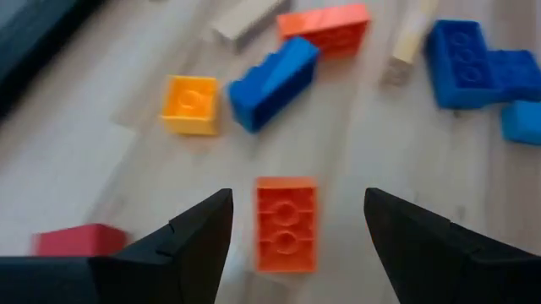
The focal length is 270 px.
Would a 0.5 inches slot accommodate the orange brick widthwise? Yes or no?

No

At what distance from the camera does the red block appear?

5.1 inches.

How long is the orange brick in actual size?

I make the orange brick about 1.9 inches.

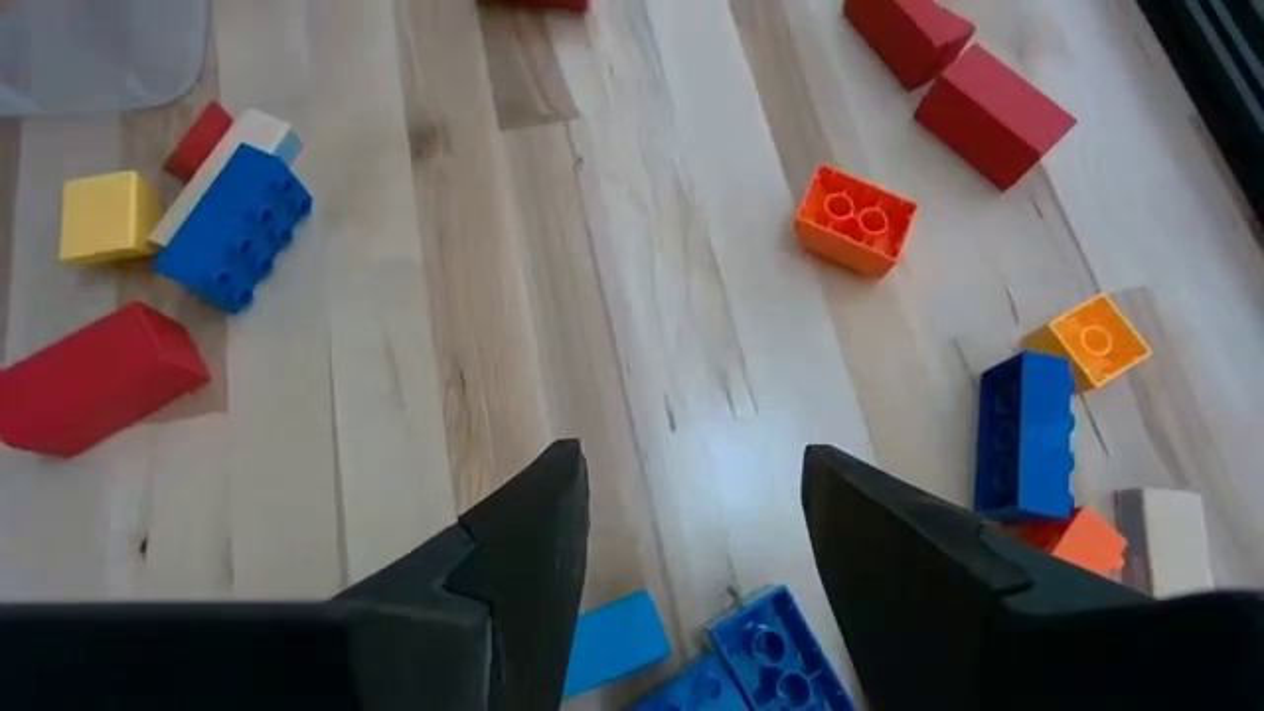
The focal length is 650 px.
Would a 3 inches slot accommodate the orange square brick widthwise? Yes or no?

Yes

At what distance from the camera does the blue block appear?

9.7 inches.

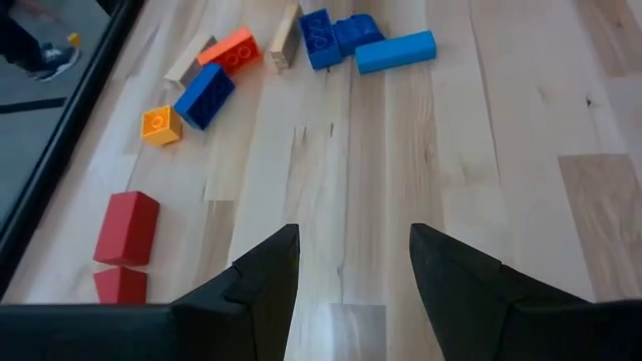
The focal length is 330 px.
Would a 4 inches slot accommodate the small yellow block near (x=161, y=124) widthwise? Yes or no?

Yes

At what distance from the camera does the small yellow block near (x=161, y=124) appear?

13.1 inches.

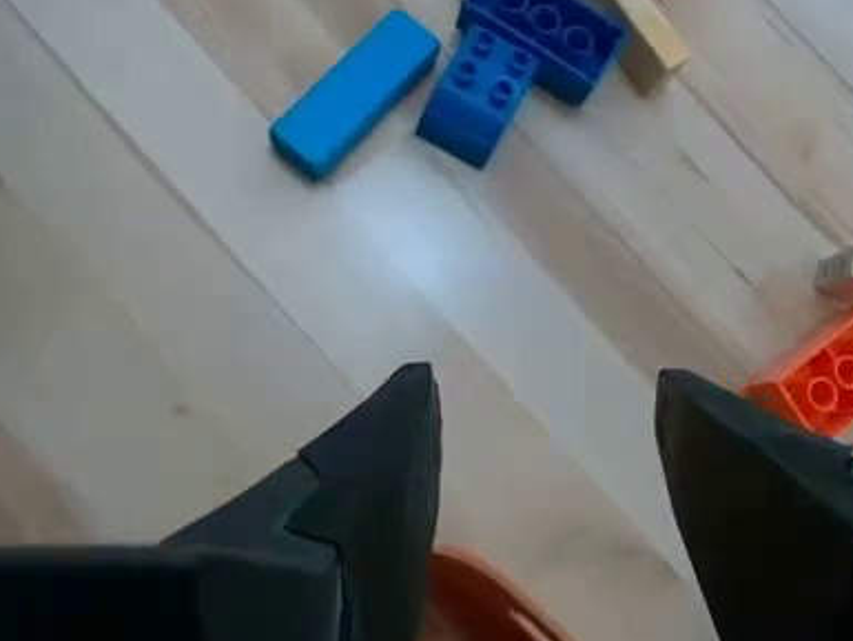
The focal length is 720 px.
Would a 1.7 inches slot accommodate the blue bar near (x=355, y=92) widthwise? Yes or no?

Yes

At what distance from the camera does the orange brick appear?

11.2 inches.

